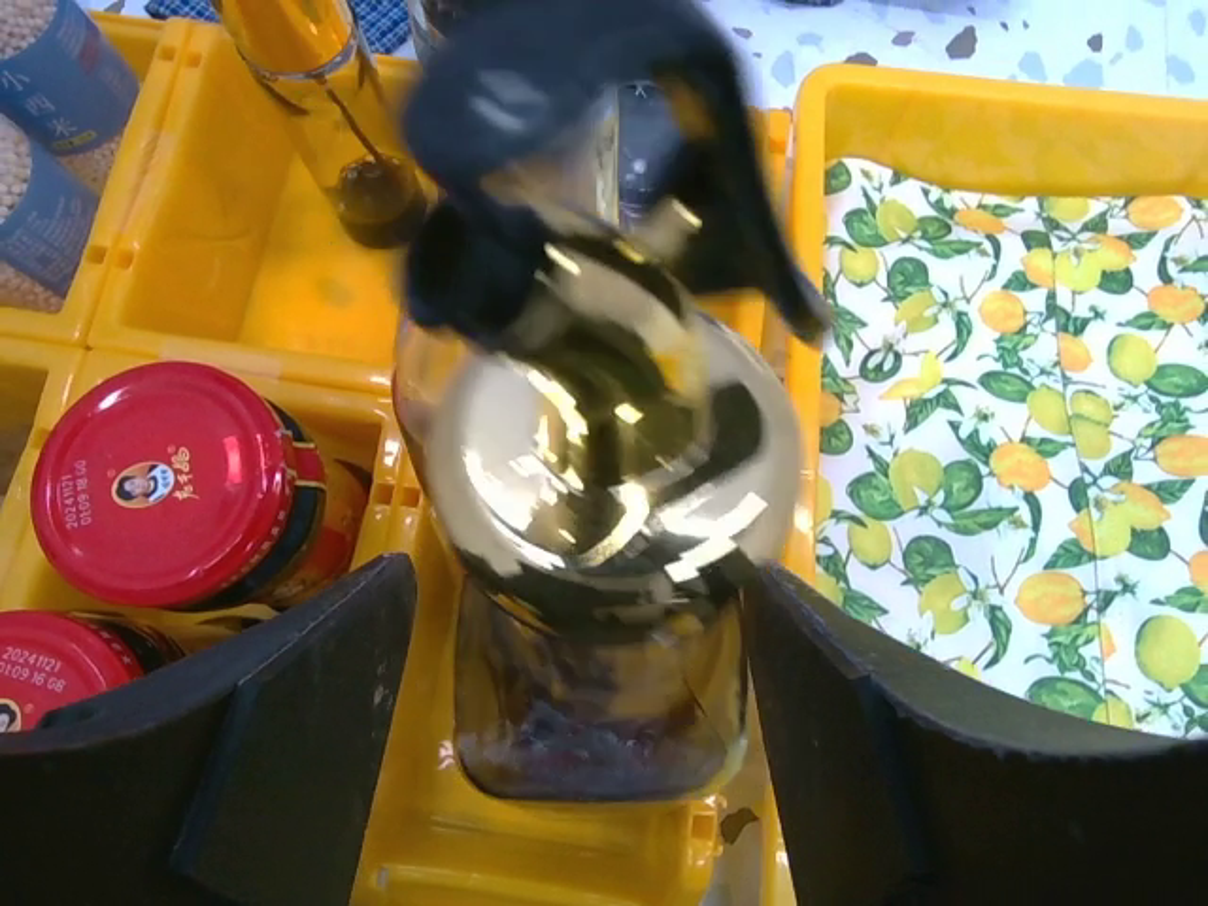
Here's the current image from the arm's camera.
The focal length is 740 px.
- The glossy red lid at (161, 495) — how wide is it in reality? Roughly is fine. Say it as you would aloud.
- six centimetres
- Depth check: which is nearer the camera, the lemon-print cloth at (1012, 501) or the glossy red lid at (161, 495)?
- the glossy red lid
